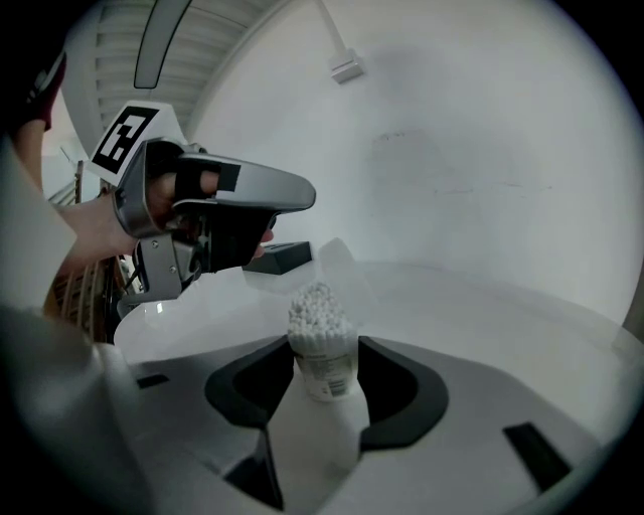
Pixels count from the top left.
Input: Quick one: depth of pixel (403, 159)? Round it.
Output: 28 cm
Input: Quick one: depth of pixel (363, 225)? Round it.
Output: 39 cm
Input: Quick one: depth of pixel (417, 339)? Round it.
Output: 15 cm
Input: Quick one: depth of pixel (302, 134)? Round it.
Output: 40 cm
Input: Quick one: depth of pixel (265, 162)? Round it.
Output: 53 cm
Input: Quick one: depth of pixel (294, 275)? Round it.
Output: 41 cm
